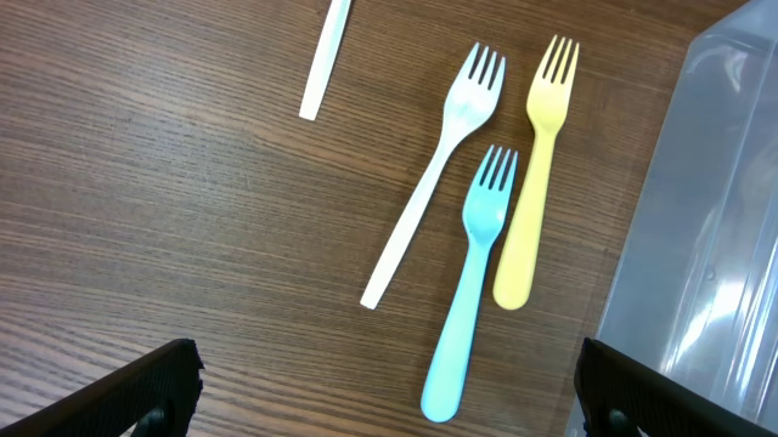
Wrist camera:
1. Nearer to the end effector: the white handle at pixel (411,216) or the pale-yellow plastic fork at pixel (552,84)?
white handle
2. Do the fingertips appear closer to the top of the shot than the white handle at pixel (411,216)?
no
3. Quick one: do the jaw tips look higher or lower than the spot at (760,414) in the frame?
higher
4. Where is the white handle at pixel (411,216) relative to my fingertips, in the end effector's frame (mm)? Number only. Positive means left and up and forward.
-13, -26, 133
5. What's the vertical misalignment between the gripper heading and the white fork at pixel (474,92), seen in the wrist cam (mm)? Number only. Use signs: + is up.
39
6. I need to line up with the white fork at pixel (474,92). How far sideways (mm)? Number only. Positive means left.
-48
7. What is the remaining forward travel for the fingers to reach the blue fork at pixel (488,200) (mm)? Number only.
139
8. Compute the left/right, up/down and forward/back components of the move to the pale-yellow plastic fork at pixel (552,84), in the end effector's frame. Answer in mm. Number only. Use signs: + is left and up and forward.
-97, 42, 174
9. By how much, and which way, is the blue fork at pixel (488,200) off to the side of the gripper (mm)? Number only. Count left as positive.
-58
